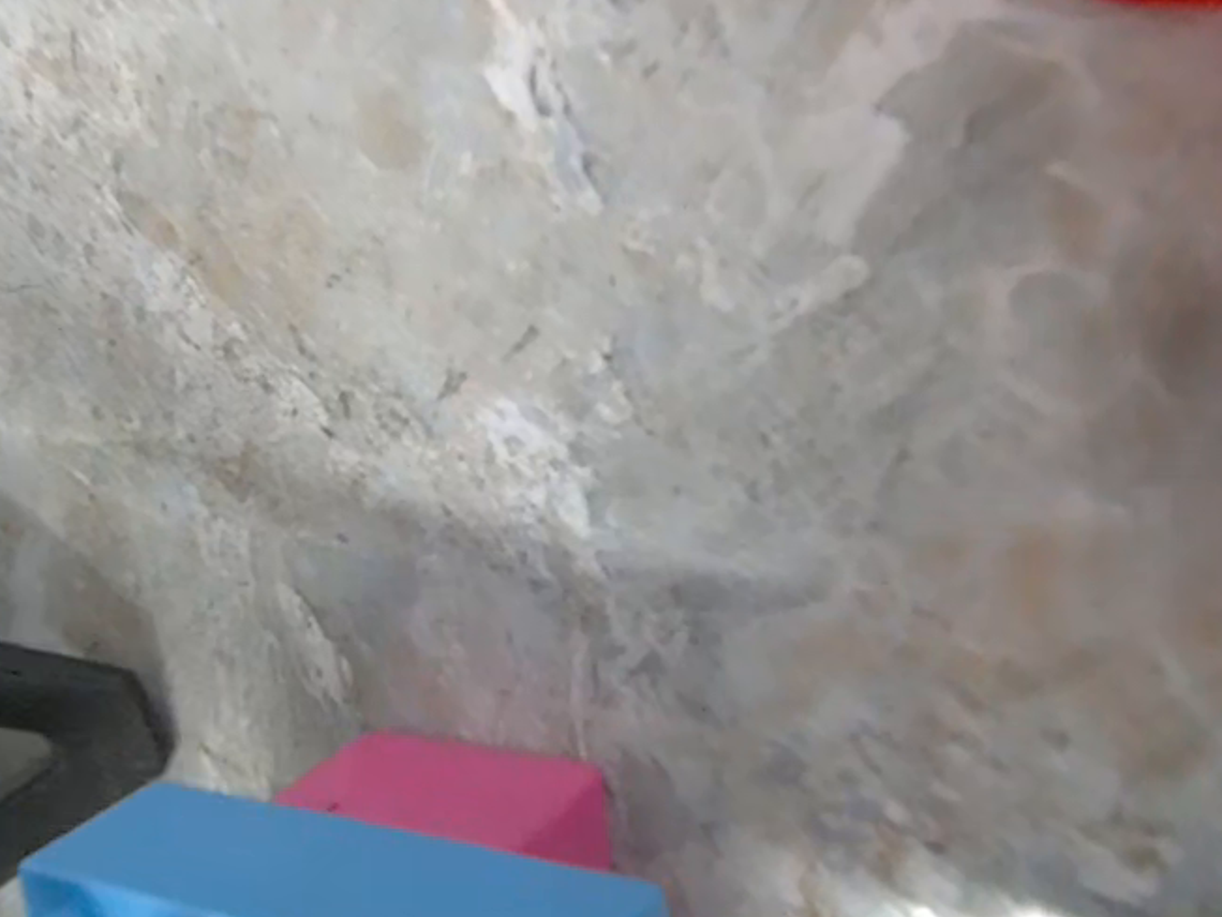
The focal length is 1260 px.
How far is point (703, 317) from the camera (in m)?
0.116
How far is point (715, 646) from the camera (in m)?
0.123
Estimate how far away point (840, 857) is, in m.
0.121
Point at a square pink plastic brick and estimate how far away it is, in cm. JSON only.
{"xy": [445, 788], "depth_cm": 13.5}
